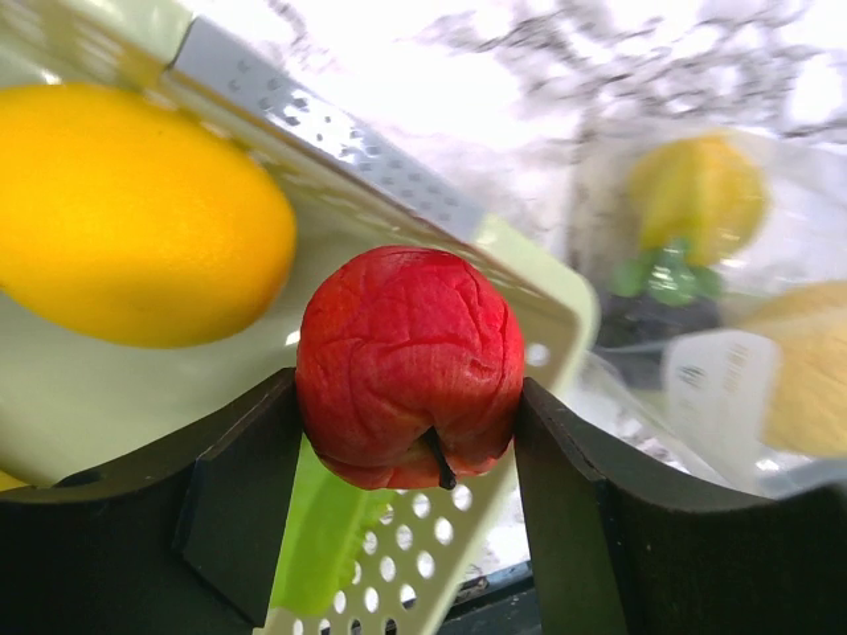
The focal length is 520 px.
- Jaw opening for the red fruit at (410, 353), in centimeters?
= 5.6
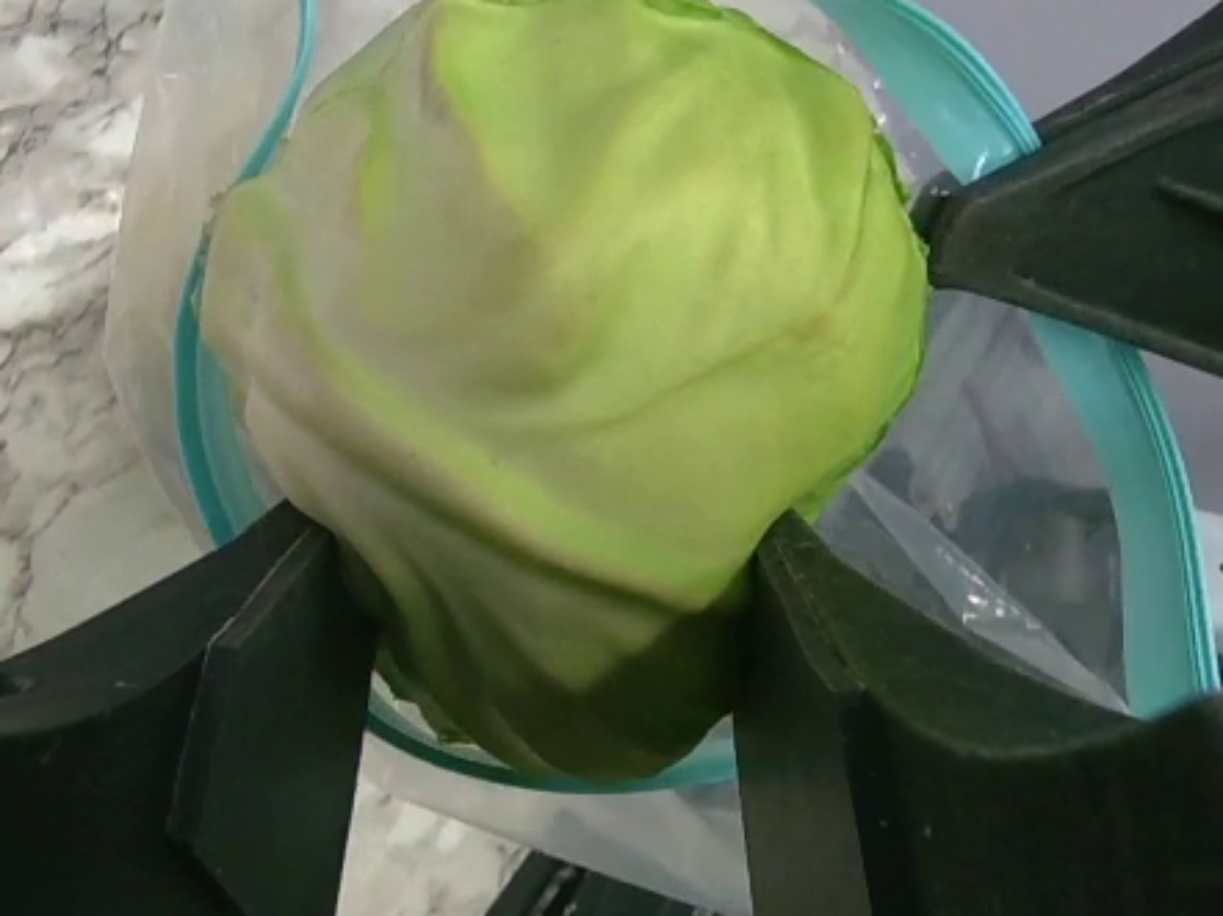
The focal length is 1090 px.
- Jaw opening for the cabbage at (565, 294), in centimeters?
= 7.1
